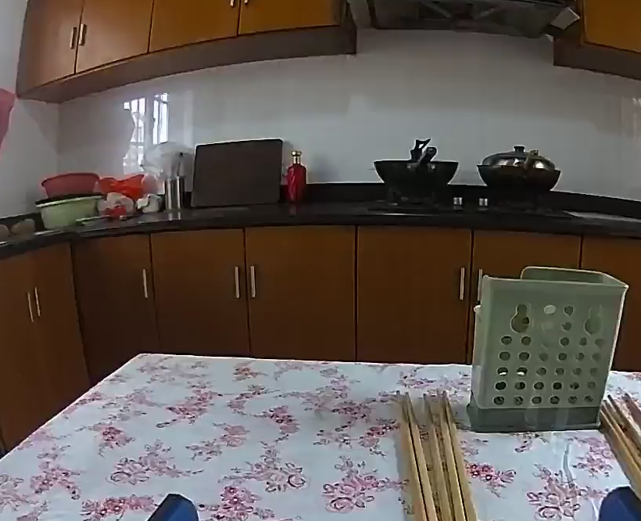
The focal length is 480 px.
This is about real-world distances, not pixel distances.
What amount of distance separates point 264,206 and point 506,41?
1301mm

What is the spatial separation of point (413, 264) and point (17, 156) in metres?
2.03

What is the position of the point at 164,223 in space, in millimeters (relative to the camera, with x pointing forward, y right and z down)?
(1711, -571, -152)

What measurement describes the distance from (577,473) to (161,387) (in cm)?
44.1

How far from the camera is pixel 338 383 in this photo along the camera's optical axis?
0.52m

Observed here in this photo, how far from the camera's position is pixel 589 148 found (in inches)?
75.60

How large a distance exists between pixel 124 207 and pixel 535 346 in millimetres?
2119

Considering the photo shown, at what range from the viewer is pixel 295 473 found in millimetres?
347

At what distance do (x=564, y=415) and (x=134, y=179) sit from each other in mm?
2238

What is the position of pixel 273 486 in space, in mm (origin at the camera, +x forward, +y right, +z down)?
(330, -39, 165)

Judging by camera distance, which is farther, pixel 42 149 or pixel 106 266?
pixel 42 149

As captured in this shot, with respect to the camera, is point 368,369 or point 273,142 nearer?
point 368,369

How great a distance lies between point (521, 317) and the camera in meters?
0.38

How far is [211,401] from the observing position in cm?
48.5

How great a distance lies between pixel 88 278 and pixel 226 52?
1096mm

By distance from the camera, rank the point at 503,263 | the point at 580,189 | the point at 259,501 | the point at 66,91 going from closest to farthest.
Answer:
the point at 259,501
the point at 503,263
the point at 580,189
the point at 66,91

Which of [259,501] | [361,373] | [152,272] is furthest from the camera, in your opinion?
[152,272]

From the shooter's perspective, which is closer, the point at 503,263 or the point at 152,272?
the point at 503,263

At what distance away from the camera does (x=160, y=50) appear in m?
1.83

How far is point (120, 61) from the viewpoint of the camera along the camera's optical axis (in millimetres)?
1881

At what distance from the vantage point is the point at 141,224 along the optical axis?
1733 mm

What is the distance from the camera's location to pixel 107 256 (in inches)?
69.33

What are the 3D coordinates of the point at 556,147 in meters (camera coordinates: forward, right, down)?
(1.950, 1.025, -0.550)
